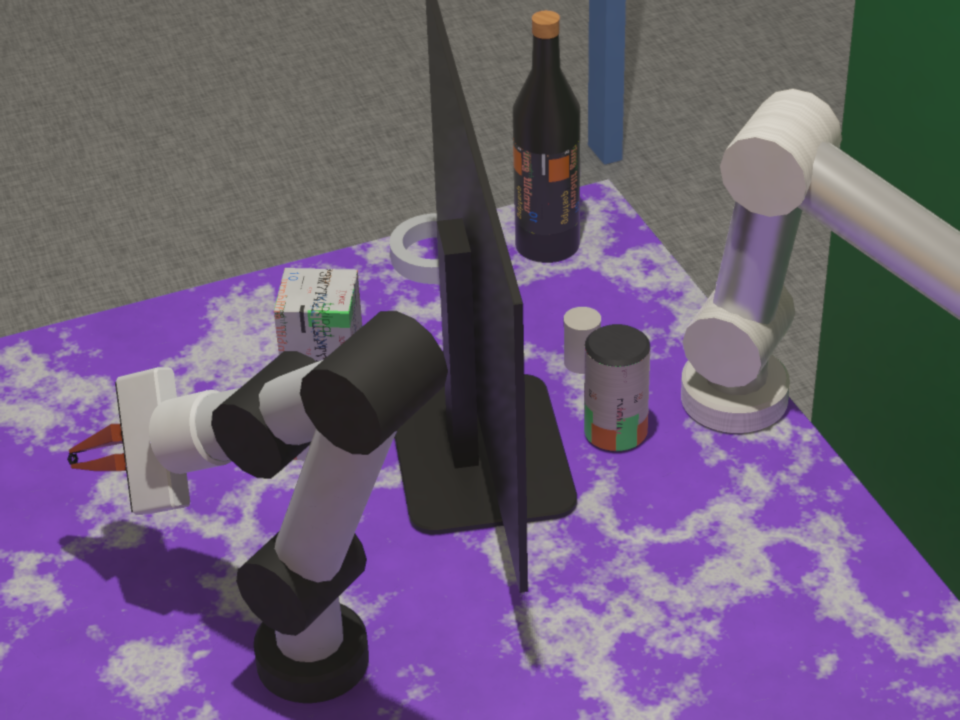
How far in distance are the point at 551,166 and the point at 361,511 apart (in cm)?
67.8

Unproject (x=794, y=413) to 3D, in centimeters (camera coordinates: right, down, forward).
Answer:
(33.0, 5.6, 206.8)

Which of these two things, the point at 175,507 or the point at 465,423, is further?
the point at 465,423

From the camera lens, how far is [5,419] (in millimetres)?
2096

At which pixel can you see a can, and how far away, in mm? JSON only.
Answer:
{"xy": [616, 387], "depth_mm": 1970}

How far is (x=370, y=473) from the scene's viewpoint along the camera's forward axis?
5.192 feet

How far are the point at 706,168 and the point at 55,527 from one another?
6.530 ft

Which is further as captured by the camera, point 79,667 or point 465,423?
point 465,423

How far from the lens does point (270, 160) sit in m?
3.751

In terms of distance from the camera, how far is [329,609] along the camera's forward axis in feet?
5.727

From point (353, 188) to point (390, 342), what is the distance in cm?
219.4

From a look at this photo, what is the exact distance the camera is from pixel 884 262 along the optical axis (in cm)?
183.5

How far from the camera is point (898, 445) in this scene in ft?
8.575

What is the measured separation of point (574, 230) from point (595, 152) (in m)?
1.477

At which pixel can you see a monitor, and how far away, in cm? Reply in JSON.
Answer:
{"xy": [478, 357], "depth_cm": 189.6}

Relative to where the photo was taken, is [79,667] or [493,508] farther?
[493,508]

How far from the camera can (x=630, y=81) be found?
3934mm

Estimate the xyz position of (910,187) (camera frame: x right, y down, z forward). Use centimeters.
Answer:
(52.6, -21.1, 240.6)

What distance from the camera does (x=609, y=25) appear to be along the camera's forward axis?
3.516m
